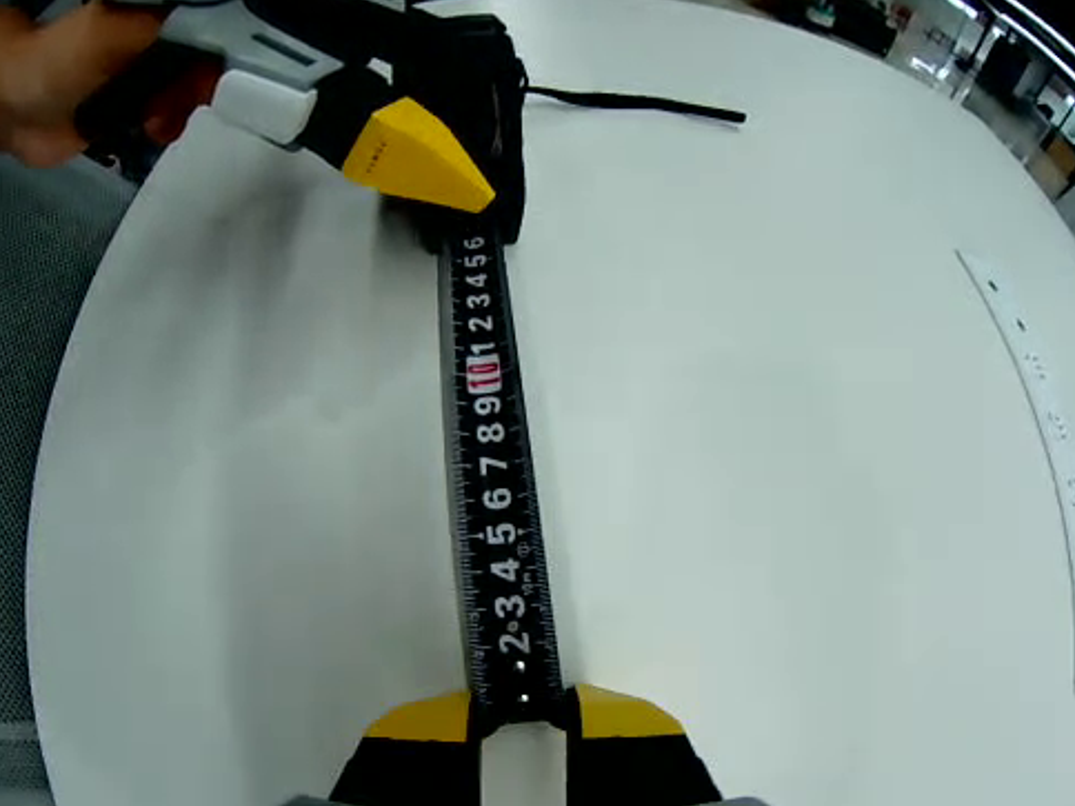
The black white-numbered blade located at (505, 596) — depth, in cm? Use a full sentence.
In camera coordinates, the black white-numbered blade located at (505, 596) has a depth of 11.6 cm.
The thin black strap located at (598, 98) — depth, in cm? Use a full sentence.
In camera coordinates, the thin black strap located at (598, 98) has a depth of 20.5 cm.
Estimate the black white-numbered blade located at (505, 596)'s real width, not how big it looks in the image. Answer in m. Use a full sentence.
In reality, the black white-numbered blade located at (505, 596) is 0.022 m wide.
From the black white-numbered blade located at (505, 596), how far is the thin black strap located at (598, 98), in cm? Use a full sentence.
The segment joining the black white-numbered blade located at (505, 596) and the thin black strap located at (598, 98) has a length of 26.6 cm.
